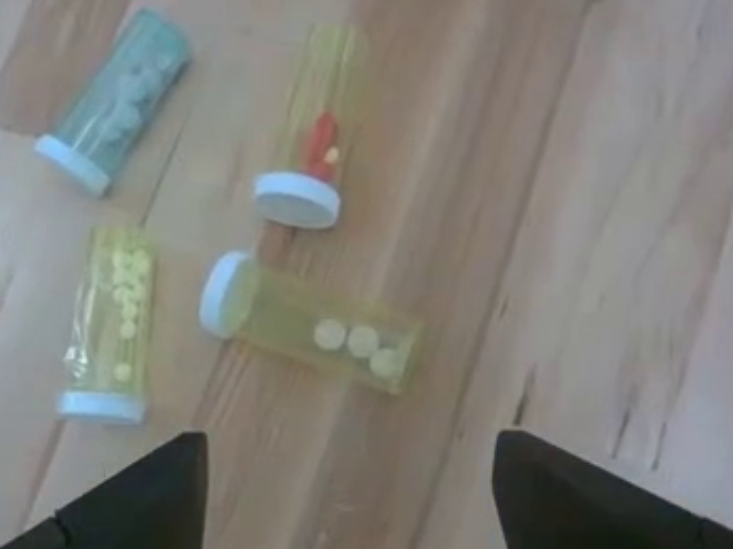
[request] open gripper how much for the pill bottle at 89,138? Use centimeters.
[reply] 2.4 cm.
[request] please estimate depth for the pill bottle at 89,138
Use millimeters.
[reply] 233 mm.
